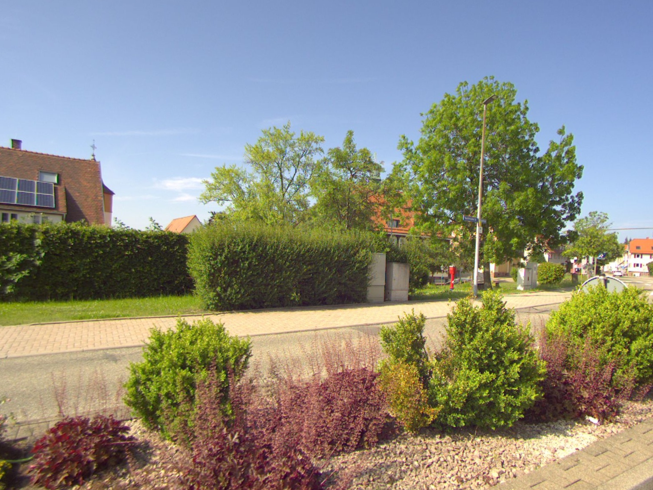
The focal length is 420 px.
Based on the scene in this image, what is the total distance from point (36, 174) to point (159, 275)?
71.3 ft

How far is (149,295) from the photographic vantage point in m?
12.6

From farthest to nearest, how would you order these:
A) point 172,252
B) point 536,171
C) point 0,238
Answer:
point 536,171 → point 172,252 → point 0,238

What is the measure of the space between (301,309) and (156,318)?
3531mm

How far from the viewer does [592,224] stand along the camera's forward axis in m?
41.9

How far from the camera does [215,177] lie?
41.1 meters

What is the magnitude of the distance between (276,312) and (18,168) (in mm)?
27900

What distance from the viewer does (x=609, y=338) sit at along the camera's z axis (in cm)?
427

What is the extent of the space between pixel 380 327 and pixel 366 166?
236 inches

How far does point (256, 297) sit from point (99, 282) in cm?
528

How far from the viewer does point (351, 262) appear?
1248 cm

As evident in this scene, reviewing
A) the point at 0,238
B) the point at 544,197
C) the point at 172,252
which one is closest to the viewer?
the point at 0,238

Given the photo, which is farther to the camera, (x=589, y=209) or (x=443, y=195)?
(x=589, y=209)

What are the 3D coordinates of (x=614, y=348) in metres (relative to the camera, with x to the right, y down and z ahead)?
(2.83, 0.98, 4.18)

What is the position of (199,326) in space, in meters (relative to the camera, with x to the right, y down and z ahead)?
(-2.61, 1.61, 8.59)

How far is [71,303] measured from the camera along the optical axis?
1067 cm

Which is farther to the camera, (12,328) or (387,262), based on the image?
(387,262)

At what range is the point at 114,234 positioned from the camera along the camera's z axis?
13070mm

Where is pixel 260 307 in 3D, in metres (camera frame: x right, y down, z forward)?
(-1.70, 1.55, 10.79)

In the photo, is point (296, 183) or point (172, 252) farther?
point (296, 183)

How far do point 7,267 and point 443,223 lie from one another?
18724mm

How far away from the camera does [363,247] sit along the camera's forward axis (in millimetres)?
12670

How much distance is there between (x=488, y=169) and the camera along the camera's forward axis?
23.7m
